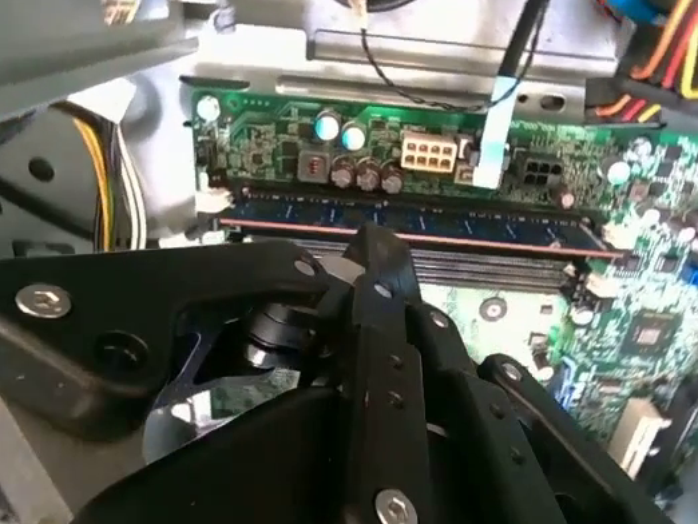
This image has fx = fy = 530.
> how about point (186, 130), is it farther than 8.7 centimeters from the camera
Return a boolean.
True
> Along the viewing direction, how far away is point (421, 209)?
19.1 centimeters
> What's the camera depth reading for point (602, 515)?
8.7 centimeters
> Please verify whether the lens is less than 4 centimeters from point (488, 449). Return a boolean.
False
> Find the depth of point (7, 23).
9.1 centimeters
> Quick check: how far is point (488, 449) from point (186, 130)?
17.0 centimeters
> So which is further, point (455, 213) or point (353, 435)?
Point (455, 213)
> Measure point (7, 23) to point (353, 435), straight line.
8.9 centimeters
